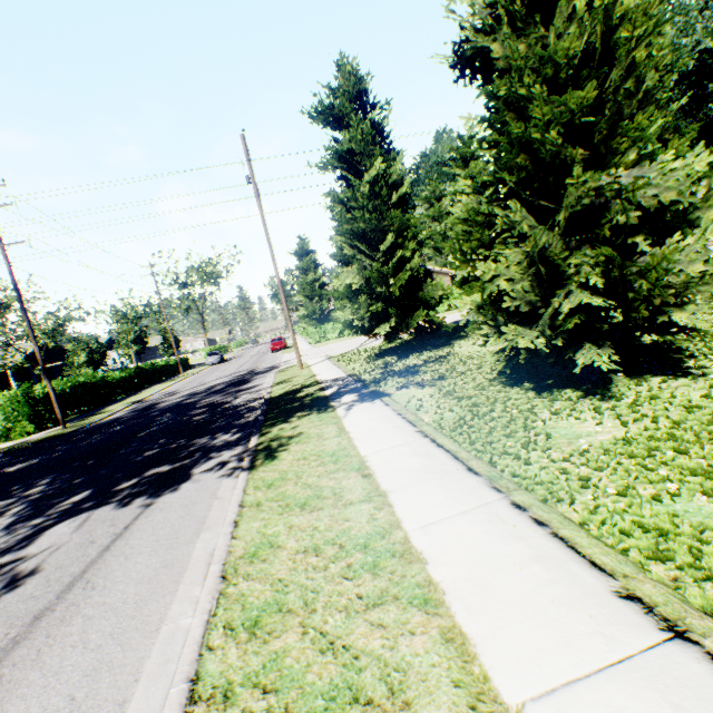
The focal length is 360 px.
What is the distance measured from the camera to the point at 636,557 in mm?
2803

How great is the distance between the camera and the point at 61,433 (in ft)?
52.9

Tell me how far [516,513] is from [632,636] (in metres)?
1.40

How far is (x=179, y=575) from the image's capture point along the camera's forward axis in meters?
4.04

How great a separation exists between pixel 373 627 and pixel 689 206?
701 centimetres

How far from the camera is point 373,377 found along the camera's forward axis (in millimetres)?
12648

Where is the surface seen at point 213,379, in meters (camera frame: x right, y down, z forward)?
(-10.50, 1.67, 26.14)

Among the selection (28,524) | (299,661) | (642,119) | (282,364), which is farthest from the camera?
(282,364)

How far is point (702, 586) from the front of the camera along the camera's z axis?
2455 mm

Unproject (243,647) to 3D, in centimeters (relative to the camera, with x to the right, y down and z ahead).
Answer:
(-87, 225, 276)

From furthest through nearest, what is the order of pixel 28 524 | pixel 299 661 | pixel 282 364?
pixel 282 364 → pixel 28 524 → pixel 299 661

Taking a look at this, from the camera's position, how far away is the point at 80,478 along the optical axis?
8.71m

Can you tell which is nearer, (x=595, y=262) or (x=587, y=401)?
(x=595, y=262)

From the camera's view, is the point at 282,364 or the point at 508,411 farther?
the point at 282,364

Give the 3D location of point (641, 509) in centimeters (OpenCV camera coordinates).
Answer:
(260, 140, 325)

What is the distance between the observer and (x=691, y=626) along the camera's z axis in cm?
217

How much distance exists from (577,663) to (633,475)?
8.29 ft

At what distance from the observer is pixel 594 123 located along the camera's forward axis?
5398mm

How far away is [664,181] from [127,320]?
1813 inches

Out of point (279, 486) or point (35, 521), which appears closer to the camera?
point (279, 486)

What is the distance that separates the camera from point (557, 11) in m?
5.05

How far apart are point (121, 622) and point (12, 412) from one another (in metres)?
20.3

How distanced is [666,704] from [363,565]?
2153 mm
